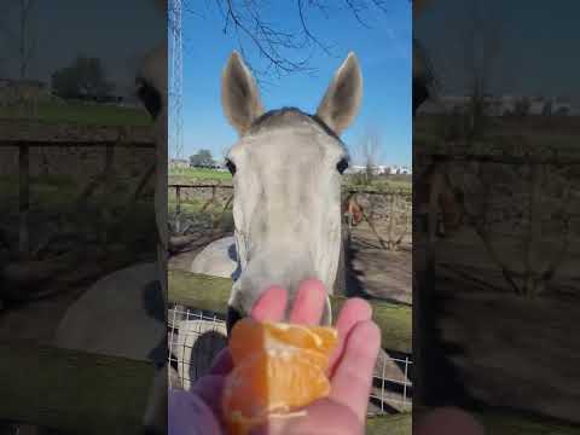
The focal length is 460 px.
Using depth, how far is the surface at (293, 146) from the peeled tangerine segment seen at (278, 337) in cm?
9.6 cm.
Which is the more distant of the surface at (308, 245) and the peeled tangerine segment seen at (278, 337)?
The surface at (308, 245).
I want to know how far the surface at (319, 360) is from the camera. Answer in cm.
18.4 cm.
